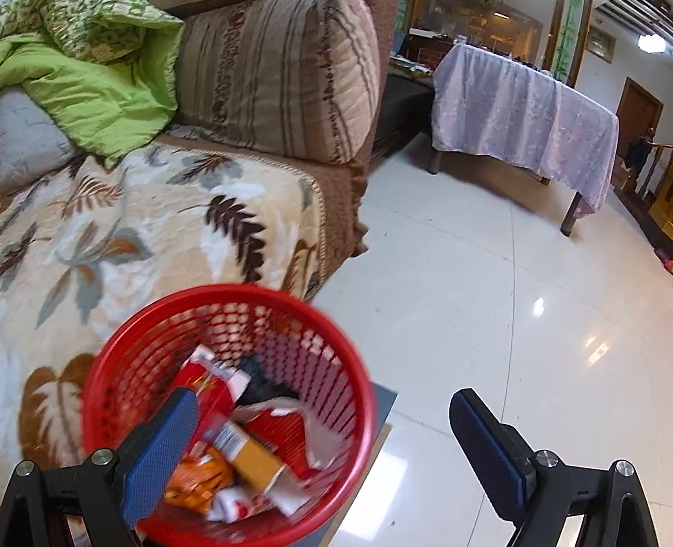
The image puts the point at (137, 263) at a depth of 27.8 centimeters.
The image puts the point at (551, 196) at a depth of 183.1 centimeters.
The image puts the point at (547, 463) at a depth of 5.8 centimeters.
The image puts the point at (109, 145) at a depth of 47.0 centimeters.
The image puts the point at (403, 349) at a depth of 76.8 centimeters.
